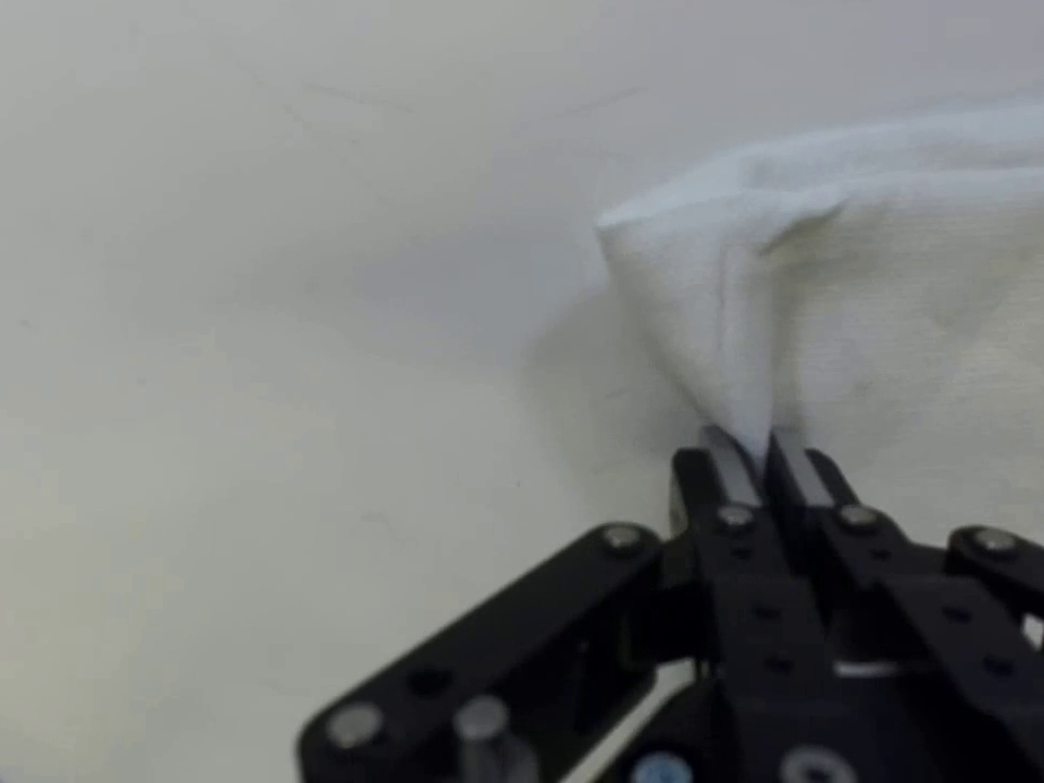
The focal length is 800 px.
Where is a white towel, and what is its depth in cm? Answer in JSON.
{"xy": [977, 291], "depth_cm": 15.7}
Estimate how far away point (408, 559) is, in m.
0.18
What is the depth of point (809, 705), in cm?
8.4
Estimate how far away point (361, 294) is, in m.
0.17
